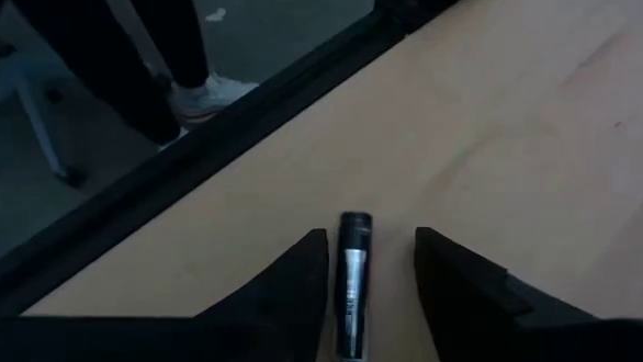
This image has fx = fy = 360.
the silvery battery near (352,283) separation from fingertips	21 mm
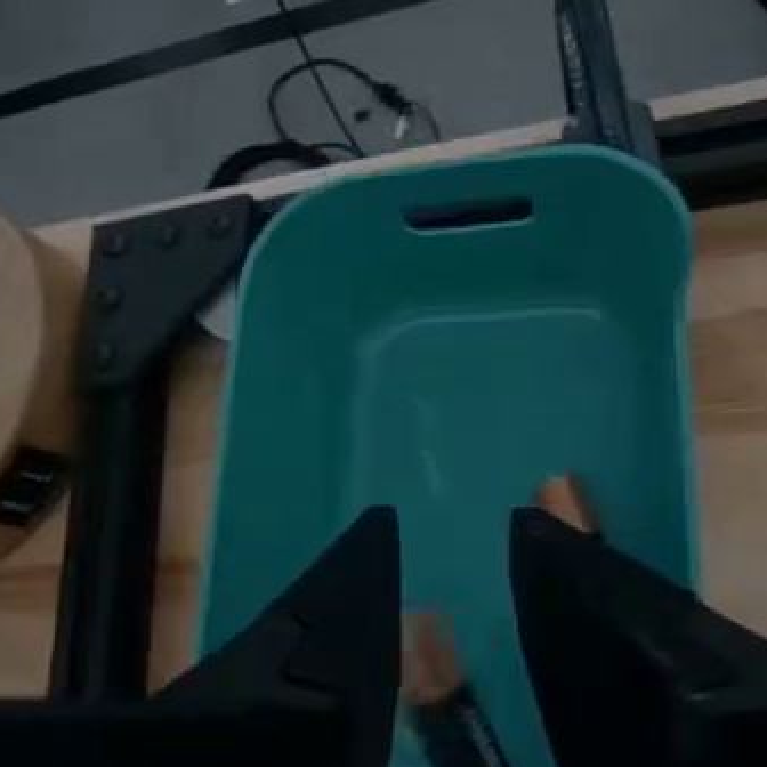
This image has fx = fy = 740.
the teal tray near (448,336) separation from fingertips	120 mm
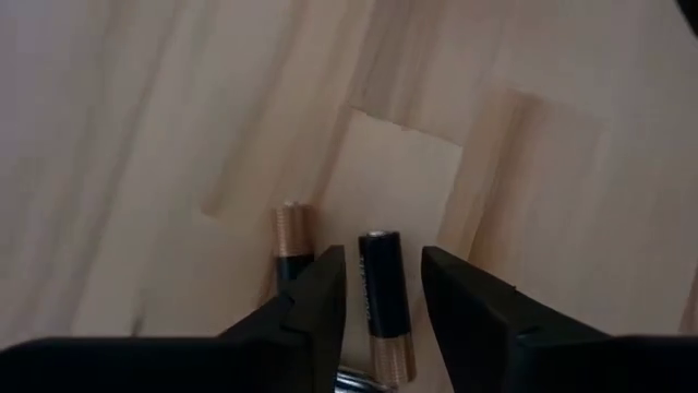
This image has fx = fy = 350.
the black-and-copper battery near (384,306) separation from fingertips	15 mm
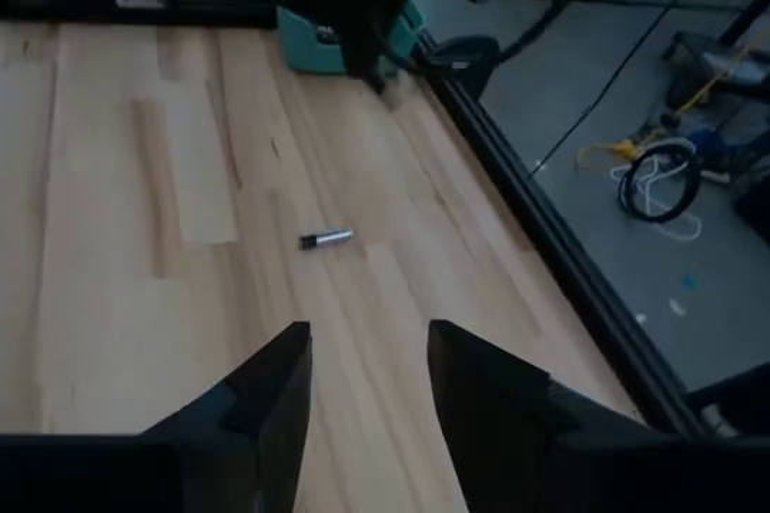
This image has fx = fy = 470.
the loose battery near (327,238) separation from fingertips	258 mm
